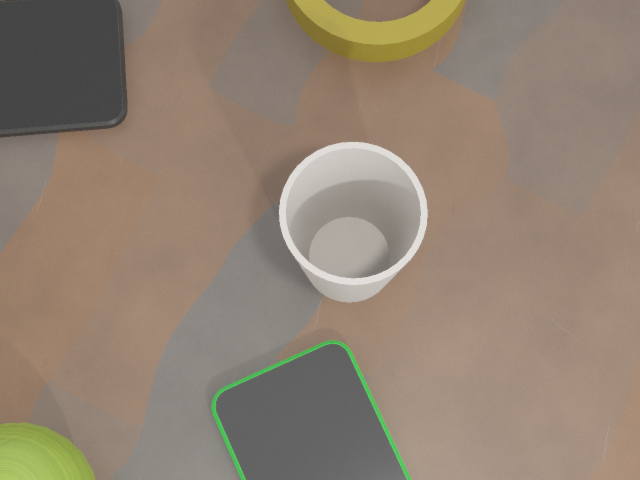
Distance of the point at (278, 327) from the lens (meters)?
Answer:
0.691m
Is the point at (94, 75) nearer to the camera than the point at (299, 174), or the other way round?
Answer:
the point at (299, 174)
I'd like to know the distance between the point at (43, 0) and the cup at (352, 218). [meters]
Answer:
0.202m
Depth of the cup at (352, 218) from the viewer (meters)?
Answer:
0.701m
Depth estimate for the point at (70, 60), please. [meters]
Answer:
0.717m
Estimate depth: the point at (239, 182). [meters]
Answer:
0.710m
